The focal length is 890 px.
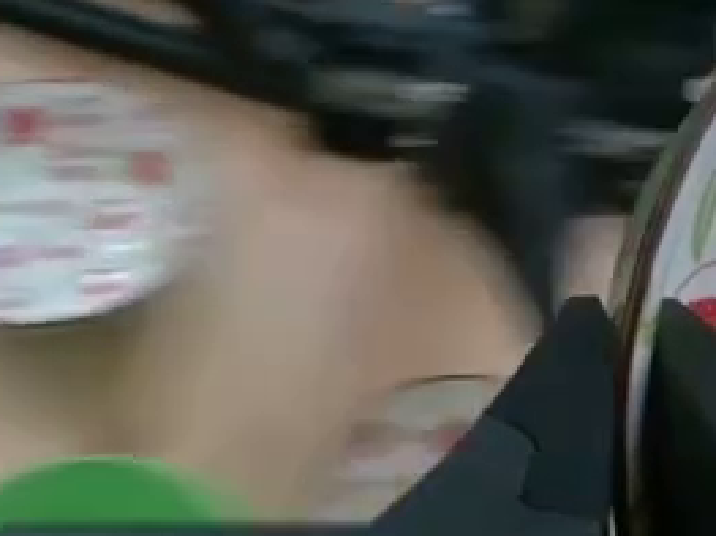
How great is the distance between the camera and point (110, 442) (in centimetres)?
39.0

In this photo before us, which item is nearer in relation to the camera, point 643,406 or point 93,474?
point 643,406

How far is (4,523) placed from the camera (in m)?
0.339

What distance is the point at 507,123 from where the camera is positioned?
0.261 metres

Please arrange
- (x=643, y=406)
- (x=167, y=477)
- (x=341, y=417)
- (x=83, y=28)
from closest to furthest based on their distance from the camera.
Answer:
1. (x=643, y=406)
2. (x=167, y=477)
3. (x=341, y=417)
4. (x=83, y=28)

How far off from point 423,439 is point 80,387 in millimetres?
145

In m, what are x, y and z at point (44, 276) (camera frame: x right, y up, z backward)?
(-0.132, -0.002, -0.413)

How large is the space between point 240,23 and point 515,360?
0.745 ft

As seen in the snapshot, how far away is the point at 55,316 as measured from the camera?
365 mm

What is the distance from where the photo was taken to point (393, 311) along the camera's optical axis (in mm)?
442

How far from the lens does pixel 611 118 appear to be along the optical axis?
277 millimetres

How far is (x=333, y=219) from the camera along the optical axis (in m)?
0.467

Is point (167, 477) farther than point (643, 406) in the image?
Yes

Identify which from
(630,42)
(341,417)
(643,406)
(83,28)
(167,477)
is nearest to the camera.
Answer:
(643,406)

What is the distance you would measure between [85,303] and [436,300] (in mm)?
160

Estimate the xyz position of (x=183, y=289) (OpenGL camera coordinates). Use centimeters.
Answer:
(-7.8, -0.9, -43.2)

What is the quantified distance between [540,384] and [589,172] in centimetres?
21.7

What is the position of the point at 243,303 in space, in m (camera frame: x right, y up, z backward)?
(-0.051, -0.016, -0.433)

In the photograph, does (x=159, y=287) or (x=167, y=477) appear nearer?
(x=167, y=477)

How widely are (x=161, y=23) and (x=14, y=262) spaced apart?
0.158 m

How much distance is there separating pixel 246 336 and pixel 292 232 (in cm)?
6.2

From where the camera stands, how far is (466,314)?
17.62 inches

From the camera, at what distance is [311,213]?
0.466 meters
